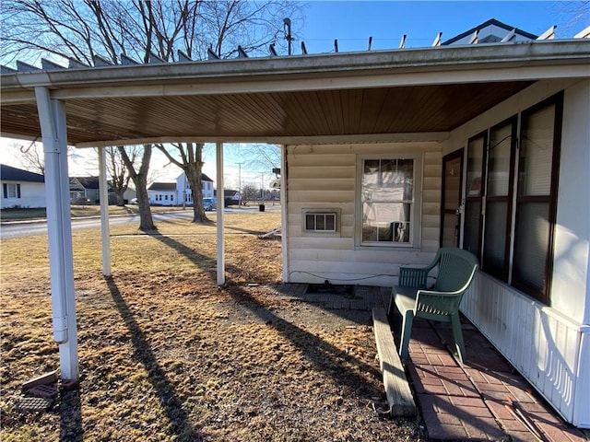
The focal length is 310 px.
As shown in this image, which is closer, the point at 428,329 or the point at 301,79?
the point at 301,79

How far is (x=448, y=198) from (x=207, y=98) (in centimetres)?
343

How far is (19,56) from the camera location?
30.9 ft

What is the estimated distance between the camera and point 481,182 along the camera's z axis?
3221 millimetres

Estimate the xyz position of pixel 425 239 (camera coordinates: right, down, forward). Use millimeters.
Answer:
(1983, 287, 4641)

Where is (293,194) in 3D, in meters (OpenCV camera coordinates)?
(-0.02, -0.43, 4.95)

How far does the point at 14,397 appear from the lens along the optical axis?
7.25ft

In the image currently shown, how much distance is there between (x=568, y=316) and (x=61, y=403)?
340 cm

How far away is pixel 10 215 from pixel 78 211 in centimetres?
701

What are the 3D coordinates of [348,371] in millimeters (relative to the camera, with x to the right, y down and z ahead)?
(435, 1236, 2504)

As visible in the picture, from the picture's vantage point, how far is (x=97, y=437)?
5.95 feet

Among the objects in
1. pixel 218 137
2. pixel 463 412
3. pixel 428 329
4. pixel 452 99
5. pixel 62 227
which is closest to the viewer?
pixel 463 412

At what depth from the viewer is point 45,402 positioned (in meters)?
2.12

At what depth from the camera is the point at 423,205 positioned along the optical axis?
15.1 ft

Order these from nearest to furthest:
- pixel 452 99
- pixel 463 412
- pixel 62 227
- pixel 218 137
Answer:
pixel 463 412
pixel 62 227
pixel 452 99
pixel 218 137

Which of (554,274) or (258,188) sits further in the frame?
(258,188)

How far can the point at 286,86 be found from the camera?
88.1 inches

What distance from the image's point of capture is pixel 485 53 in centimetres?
188

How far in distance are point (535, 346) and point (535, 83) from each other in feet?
6.29

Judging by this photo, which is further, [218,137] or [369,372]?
[218,137]

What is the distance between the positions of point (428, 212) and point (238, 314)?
123 inches

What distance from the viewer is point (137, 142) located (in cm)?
491

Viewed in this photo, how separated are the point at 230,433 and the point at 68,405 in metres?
1.21
